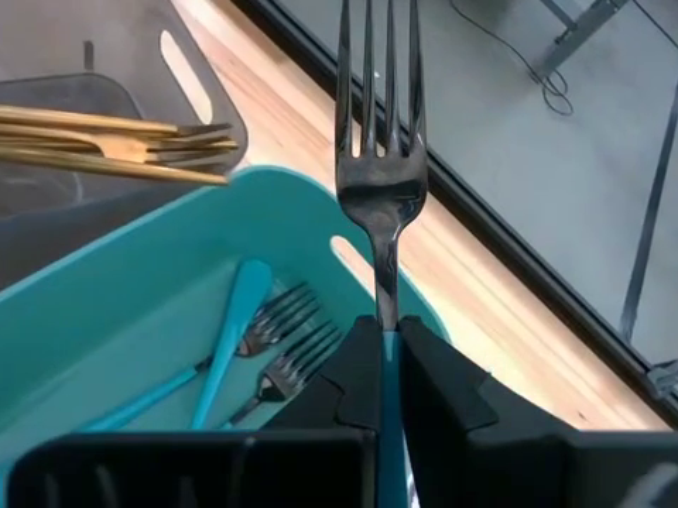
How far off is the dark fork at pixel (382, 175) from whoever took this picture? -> 11.4 cm
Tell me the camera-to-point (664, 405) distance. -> 39.4 cm
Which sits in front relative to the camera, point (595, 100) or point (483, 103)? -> point (483, 103)
